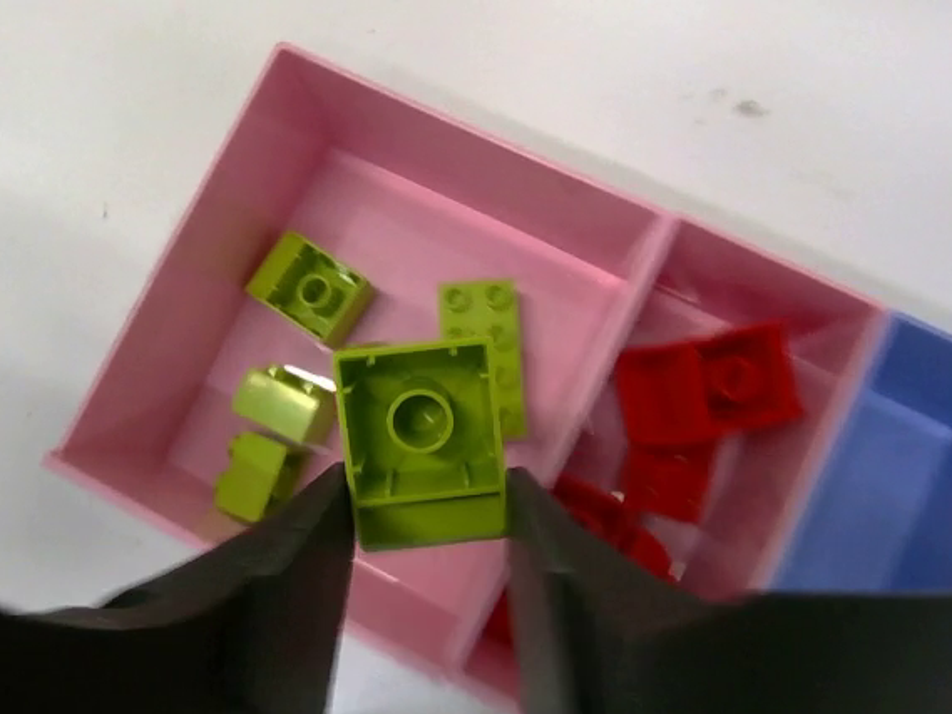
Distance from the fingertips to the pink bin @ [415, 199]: 7.0 inches.
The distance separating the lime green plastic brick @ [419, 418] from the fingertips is 0.8 inches.
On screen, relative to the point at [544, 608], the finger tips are higher.
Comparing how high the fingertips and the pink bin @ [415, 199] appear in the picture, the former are lower.
